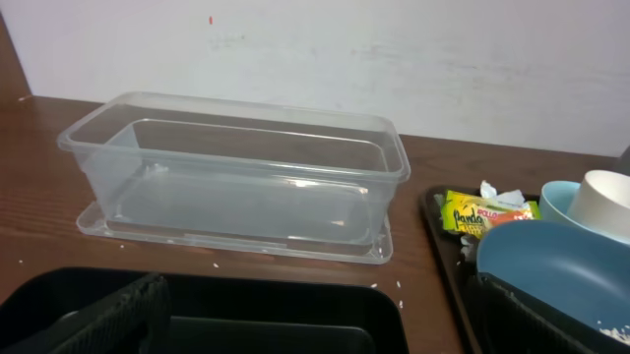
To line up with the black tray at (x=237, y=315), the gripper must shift left.
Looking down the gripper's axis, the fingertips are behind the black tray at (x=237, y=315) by 11.0 centimeters.
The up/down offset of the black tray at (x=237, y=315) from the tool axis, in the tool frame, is 13.9 centimeters down.
